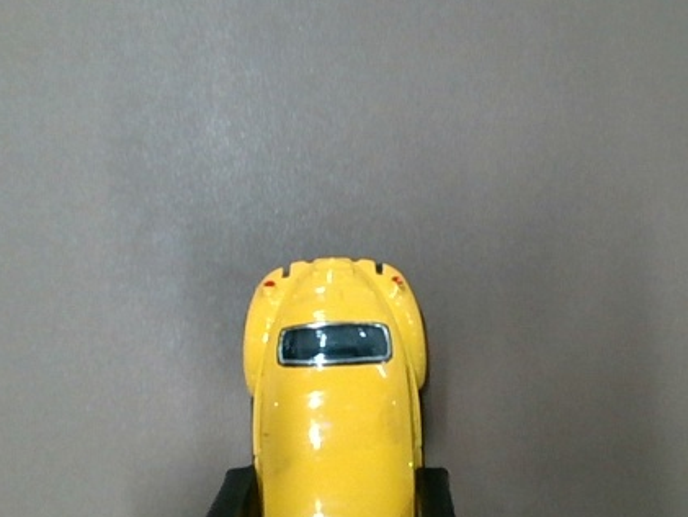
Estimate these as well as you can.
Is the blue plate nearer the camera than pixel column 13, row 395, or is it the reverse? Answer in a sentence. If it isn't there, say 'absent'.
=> absent
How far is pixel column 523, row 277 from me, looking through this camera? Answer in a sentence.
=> I'd say 17.8 centimeters.
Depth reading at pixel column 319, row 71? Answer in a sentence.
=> Pixel column 319, row 71 sits about 18.1 centimeters away.
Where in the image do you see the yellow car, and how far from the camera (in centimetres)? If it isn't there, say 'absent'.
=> column 337, row 447, 14.1 centimeters
